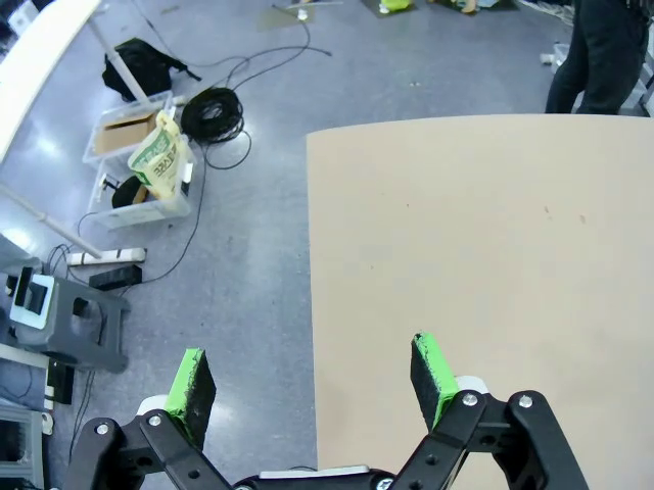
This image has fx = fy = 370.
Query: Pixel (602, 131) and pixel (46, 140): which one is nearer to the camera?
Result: pixel (602, 131)
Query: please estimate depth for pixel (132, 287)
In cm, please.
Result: 149.1
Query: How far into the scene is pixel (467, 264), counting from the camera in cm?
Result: 42.3
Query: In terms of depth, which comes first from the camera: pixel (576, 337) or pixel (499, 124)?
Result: pixel (576, 337)
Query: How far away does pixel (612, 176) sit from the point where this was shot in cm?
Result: 42.9
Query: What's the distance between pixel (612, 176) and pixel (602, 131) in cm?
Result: 8.9
